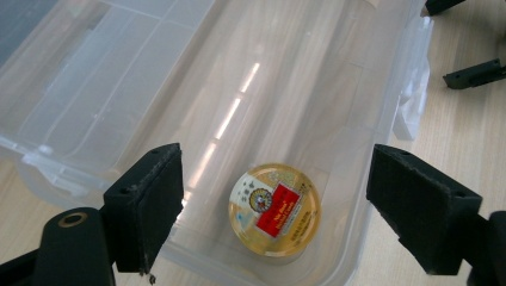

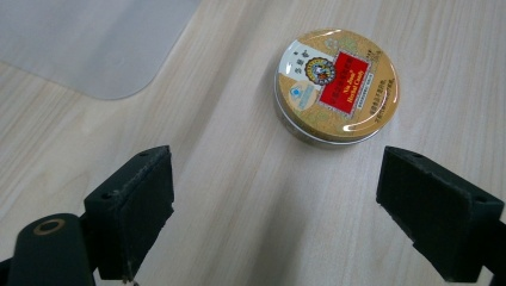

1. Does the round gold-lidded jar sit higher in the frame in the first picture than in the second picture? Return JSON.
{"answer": "no"}
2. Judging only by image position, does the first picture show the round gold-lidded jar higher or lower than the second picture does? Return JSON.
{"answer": "lower"}
